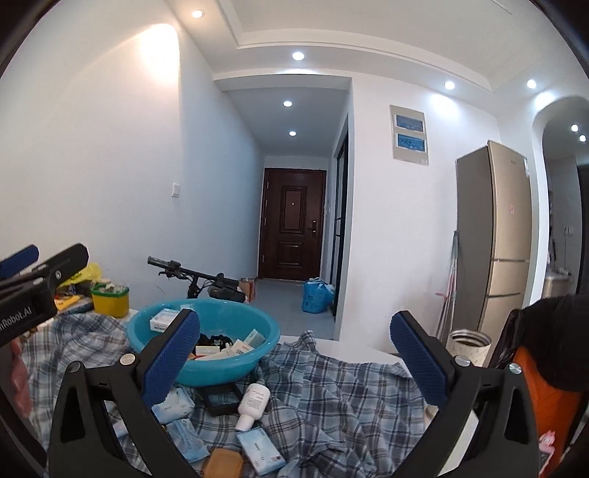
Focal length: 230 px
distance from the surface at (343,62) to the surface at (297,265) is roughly 3.55 meters
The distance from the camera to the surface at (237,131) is 2.50 meters.
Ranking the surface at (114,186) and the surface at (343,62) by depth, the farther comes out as the surface at (343,62).
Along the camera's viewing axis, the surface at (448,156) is 1.48 meters out.
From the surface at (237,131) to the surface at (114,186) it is 2.01 meters.
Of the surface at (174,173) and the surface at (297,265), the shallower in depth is the surface at (174,173).
